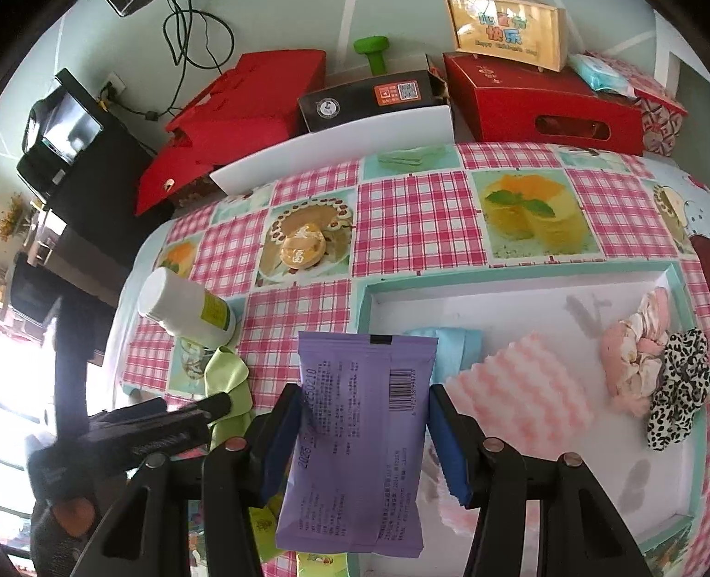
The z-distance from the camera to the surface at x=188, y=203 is 25.9 inches.
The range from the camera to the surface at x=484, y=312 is 8.1 inches.
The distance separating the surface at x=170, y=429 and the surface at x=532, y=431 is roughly 8.0 inches.
